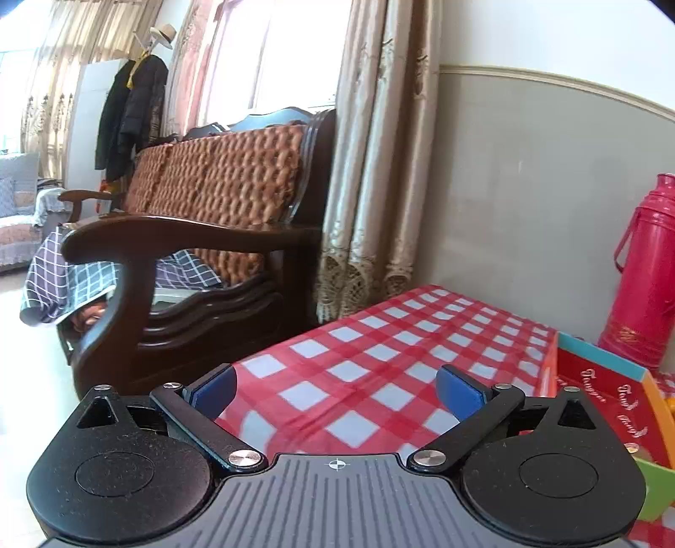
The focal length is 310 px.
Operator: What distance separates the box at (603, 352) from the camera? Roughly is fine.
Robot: 12 inches
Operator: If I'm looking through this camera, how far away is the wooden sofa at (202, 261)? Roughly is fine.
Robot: 35 inches
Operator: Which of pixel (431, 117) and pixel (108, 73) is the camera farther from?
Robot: pixel (108, 73)
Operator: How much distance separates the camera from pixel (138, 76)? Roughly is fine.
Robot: 54 inches
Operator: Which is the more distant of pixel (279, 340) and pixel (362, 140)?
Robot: pixel (279, 340)
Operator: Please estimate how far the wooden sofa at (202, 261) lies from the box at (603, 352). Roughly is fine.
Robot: 39 inches
